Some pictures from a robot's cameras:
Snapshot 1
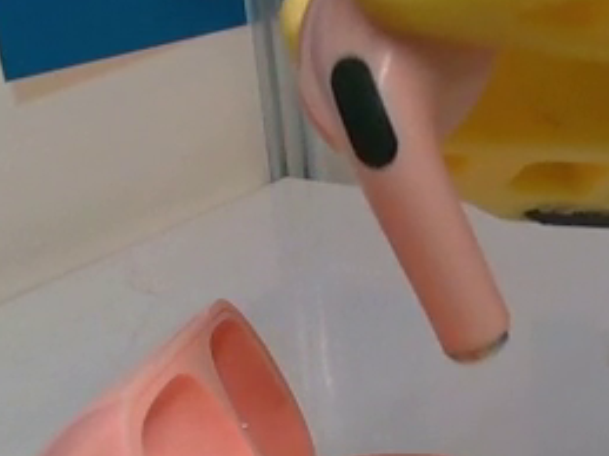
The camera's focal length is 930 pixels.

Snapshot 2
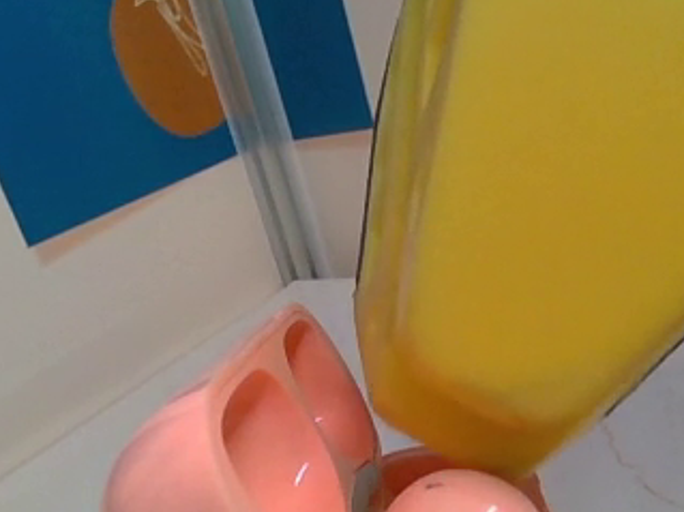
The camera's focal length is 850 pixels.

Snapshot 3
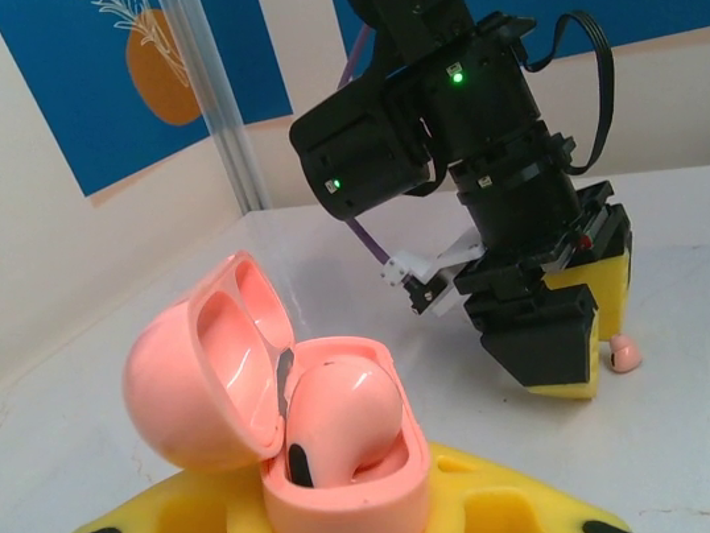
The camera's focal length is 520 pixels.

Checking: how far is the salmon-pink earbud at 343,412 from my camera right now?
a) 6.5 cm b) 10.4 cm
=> a
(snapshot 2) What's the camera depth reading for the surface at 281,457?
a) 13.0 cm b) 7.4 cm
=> b
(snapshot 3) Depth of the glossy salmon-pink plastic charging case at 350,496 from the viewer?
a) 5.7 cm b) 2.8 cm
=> a
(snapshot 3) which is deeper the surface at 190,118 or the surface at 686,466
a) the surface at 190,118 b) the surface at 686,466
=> a
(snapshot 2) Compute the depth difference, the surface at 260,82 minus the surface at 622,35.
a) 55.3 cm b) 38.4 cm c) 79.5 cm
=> c
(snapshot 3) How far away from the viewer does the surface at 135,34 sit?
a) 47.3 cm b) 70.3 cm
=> b
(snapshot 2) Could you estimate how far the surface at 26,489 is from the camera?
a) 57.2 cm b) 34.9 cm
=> a
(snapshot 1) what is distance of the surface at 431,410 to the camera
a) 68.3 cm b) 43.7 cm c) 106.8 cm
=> b
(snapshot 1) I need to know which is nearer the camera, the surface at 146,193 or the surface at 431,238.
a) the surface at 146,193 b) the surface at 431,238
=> b
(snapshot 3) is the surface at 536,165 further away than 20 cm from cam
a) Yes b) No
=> a
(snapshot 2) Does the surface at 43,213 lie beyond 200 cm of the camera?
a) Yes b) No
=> b
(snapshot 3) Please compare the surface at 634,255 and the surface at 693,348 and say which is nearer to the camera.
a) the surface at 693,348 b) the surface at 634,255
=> a
